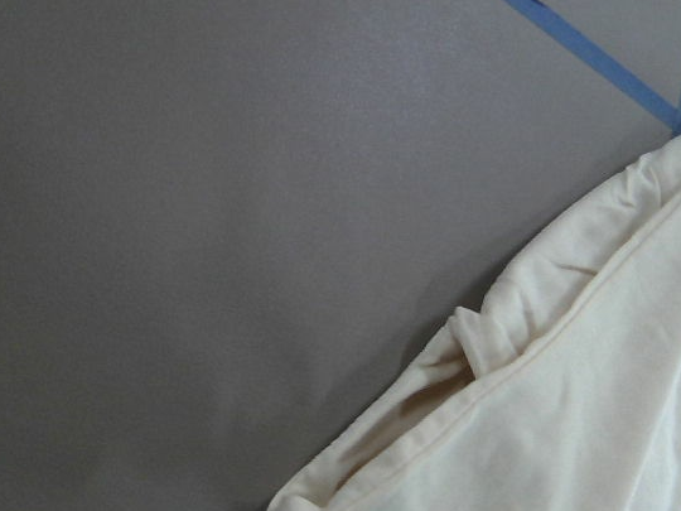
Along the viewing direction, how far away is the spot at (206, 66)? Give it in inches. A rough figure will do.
7in
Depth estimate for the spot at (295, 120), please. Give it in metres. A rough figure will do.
0.18m
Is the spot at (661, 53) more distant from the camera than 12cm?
yes
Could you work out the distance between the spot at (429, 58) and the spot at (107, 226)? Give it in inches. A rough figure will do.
5in
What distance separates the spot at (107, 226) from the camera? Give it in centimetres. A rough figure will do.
15cm
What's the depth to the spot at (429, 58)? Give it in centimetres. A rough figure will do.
20cm
